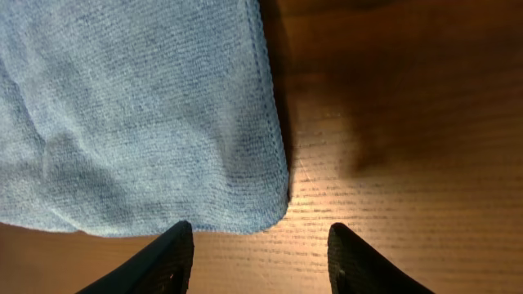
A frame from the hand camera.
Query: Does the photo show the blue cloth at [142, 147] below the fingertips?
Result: no
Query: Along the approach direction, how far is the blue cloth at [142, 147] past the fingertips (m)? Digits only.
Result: 0.050
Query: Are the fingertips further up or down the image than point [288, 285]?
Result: up
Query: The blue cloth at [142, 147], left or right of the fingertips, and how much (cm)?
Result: left: 6.0
